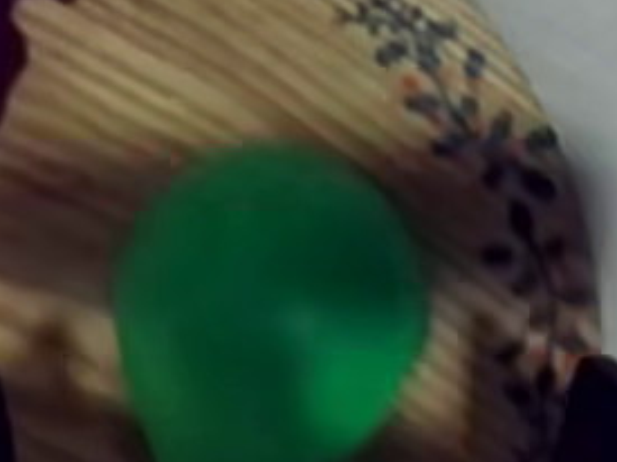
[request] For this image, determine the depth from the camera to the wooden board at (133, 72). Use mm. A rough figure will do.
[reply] Around 216 millimetres.
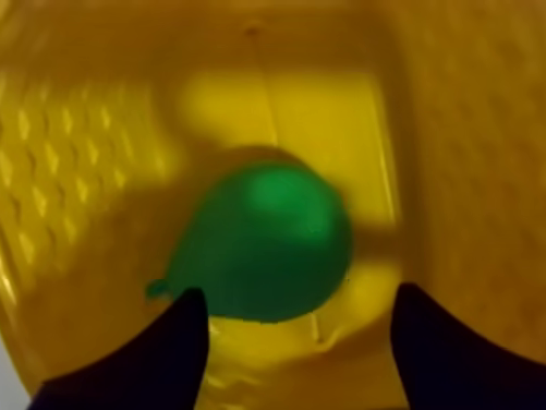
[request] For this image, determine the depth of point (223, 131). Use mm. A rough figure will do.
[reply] Around 210 millimetres.
